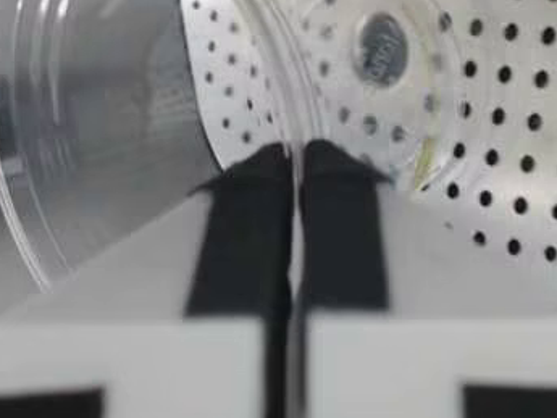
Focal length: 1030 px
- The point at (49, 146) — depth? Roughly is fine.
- 20 cm
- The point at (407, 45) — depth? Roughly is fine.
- 22 cm
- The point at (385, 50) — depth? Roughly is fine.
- 22 cm
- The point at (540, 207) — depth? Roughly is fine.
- 21 cm
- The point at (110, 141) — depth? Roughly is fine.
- 21 cm
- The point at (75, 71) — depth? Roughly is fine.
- 20 cm
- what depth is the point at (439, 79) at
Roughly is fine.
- 22 cm
